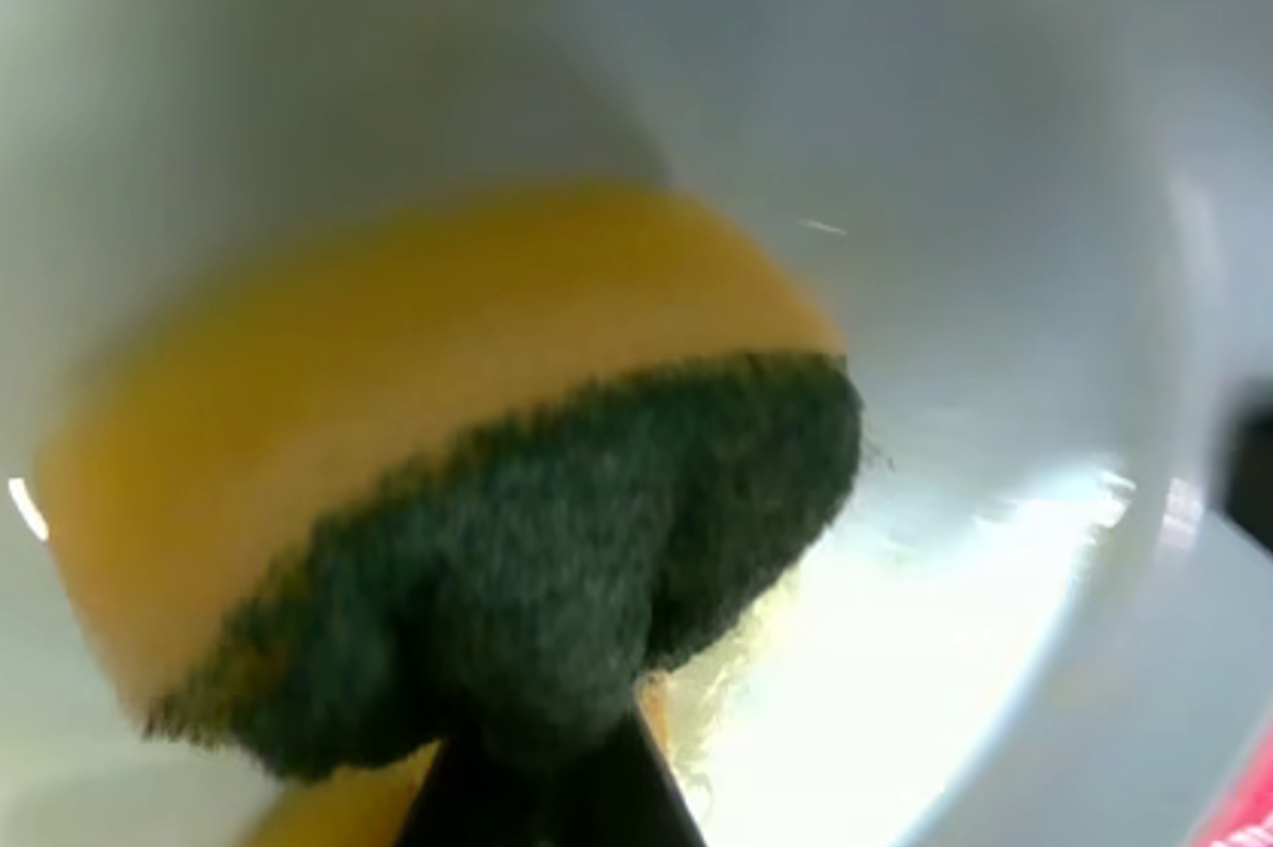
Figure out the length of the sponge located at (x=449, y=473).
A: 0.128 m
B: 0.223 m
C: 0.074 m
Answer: C
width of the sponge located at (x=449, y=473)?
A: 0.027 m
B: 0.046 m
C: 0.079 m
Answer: B
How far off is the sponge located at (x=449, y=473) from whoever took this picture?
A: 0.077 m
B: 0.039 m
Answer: A
